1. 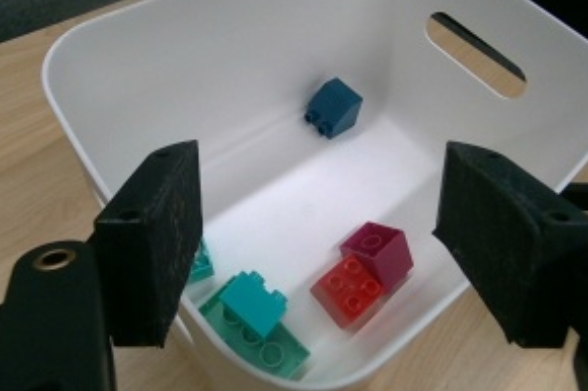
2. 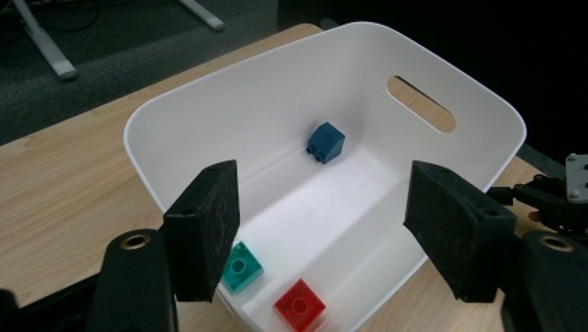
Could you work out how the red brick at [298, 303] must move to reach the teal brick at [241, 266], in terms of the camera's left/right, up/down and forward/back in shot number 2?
Left: 50 millimetres; up: 29 millimetres; forward: 11 millimetres

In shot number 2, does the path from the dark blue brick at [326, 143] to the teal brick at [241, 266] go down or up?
Down

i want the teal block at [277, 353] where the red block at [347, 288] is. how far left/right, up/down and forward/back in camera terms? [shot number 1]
Right: 43 millimetres; up: 26 millimetres; forward: 31 millimetres

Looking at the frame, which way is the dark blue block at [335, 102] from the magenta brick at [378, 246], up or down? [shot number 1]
Up

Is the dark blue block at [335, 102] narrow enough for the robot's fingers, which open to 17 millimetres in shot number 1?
No

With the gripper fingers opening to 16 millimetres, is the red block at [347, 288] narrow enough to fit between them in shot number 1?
No

